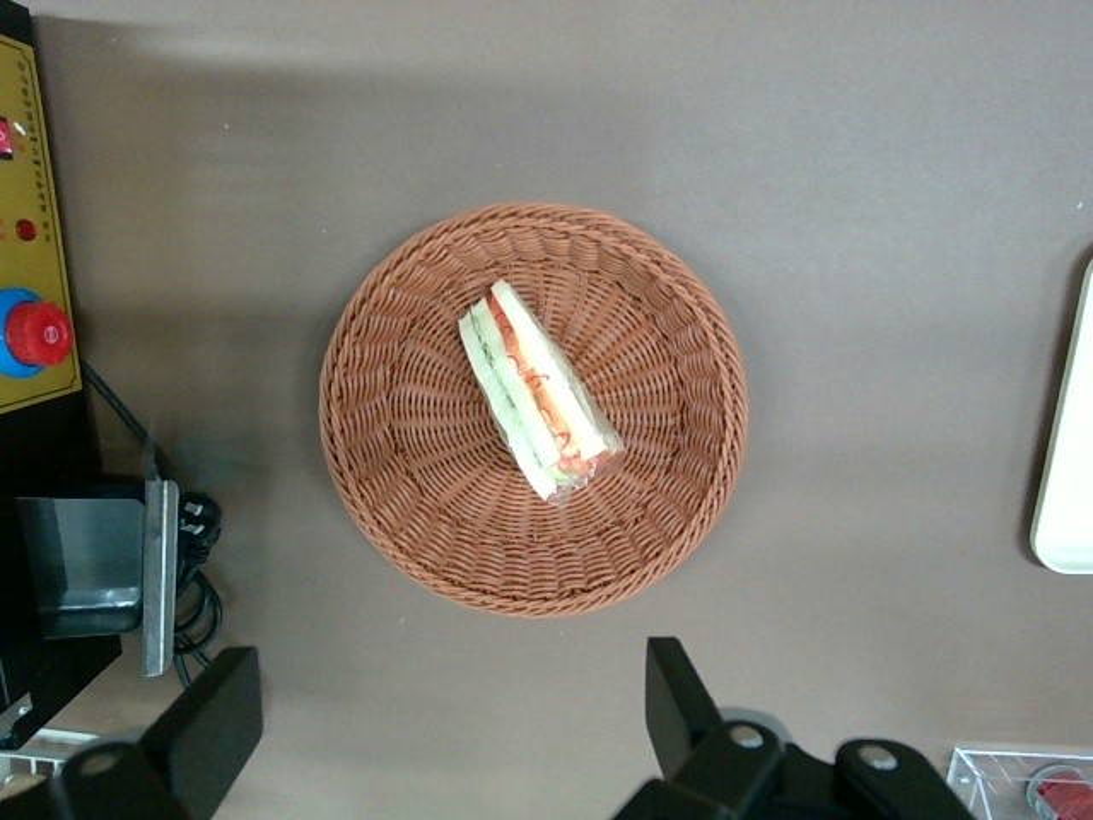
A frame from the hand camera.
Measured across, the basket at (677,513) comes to 29 centimetres.
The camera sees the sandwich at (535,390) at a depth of 40 centimetres.
